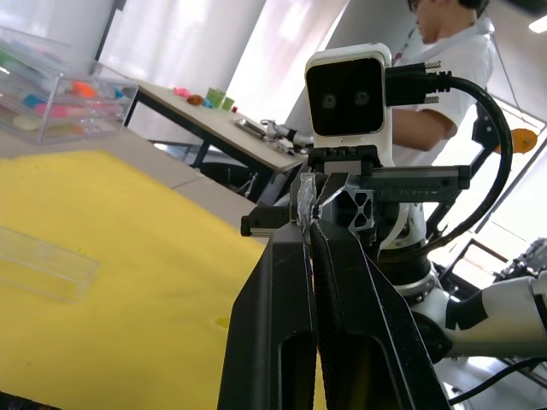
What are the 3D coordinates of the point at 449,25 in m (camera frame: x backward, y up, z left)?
(-0.988, 0.529, -0.518)

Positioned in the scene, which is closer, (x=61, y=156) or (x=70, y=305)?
(x=70, y=305)

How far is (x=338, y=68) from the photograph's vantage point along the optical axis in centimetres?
17.1

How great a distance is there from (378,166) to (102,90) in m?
0.61

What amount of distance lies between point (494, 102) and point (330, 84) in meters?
0.09

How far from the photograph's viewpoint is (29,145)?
0.50 metres

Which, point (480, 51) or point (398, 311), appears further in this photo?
point (480, 51)

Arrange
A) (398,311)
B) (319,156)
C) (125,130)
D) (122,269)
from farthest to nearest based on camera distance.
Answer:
(125,130) > (122,269) > (319,156) > (398,311)

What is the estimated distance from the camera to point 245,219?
0.712ft

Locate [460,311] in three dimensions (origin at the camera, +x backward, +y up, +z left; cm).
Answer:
(-33.0, -10.6, -18.4)

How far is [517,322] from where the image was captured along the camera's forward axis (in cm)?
29.6

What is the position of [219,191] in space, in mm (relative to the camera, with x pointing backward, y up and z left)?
(-749, 27, 121)

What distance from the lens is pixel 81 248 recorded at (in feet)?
1.11

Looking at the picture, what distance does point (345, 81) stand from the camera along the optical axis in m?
0.17

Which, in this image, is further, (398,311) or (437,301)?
(437,301)

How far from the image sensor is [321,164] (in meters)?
0.18

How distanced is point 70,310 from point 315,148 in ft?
0.76

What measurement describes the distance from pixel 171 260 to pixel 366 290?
372mm

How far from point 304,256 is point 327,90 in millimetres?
129

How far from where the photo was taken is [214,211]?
2.065ft

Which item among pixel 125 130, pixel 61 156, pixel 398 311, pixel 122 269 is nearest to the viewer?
pixel 398 311

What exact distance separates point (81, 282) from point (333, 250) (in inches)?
11.71

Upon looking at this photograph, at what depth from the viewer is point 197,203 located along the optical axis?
0.62m
